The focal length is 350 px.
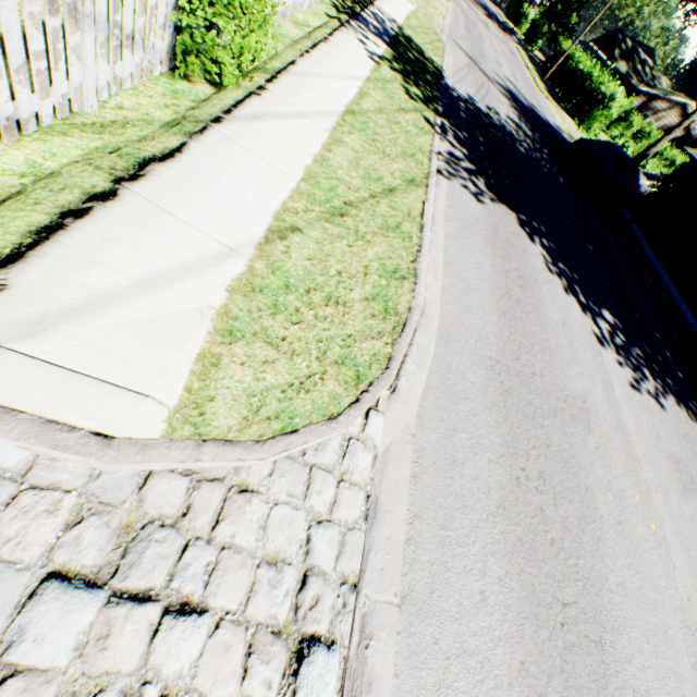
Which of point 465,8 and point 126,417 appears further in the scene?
point 465,8

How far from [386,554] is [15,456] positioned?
8.11 ft

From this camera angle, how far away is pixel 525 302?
20.9ft

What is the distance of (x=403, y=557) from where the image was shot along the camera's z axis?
109 inches

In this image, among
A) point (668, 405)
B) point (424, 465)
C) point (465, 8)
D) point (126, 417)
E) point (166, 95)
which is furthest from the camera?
point (465, 8)

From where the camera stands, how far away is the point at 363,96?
7.11 metres

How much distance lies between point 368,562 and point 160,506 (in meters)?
1.52

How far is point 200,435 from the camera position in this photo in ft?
7.82

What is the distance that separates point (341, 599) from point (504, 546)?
71.5 inches

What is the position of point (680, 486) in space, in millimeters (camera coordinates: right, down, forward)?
(5516, 2292, 5797)

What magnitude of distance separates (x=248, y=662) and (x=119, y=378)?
73.8 inches

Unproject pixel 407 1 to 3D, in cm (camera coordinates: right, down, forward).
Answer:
(270, -1578, 1585)

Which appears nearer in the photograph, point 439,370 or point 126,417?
point 126,417

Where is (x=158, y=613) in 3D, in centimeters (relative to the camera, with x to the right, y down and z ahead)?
(-103, 143, 188)

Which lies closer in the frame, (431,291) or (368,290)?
(368,290)

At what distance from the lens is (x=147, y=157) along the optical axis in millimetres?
3389

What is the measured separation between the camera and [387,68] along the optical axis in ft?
29.4

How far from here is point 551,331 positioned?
6.29 metres

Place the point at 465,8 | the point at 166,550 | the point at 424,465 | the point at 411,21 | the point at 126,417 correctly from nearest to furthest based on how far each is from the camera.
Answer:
the point at 166,550 → the point at 126,417 → the point at 424,465 → the point at 411,21 → the point at 465,8

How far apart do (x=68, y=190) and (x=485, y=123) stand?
43.1ft

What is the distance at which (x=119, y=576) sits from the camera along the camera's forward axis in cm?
187

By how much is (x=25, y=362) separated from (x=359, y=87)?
311 inches

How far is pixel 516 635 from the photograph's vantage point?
292cm
